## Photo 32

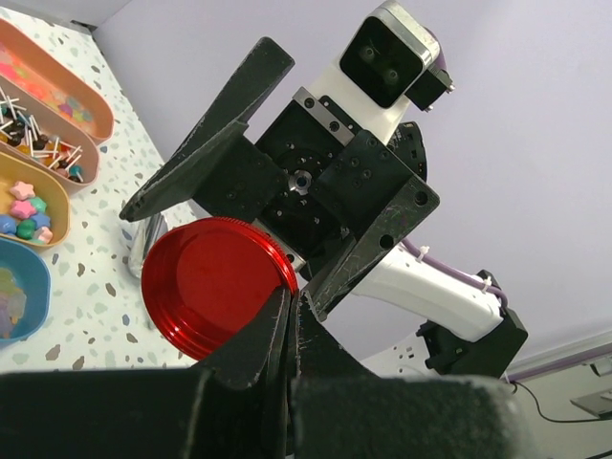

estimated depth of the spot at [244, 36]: 72.0 cm
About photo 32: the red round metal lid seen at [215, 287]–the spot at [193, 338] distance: 2.8 cm
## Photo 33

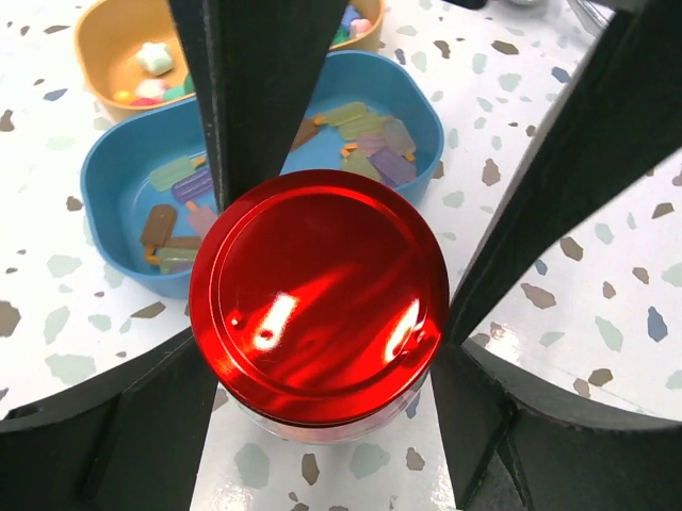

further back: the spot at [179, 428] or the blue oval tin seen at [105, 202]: the blue oval tin seen at [105, 202]
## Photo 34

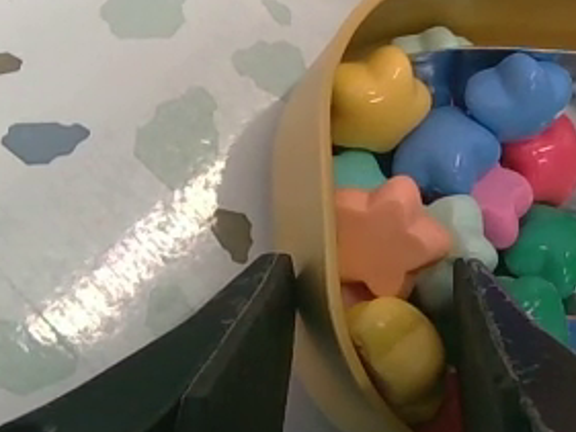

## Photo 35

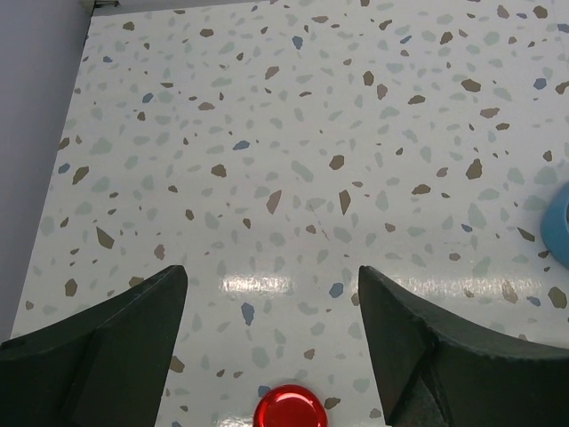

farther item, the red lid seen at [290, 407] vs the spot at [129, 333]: the red lid seen at [290, 407]
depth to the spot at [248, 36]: 44.3 cm
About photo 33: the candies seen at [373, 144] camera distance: 26.4 cm
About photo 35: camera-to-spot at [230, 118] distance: 40.8 cm
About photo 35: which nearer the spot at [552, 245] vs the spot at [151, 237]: the spot at [552, 245]
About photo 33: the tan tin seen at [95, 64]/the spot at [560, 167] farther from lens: the tan tin seen at [95, 64]
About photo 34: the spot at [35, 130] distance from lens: 17.1 cm
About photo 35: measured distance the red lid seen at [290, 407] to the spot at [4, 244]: 35.8 cm
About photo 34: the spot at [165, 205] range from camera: 17.6 cm
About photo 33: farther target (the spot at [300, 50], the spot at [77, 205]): the spot at [77, 205]
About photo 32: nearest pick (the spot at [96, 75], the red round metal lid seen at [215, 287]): the red round metal lid seen at [215, 287]
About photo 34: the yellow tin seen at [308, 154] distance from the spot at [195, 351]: 5.3 cm
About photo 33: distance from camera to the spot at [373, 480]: 19.9 cm
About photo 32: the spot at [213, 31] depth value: 72.6 cm
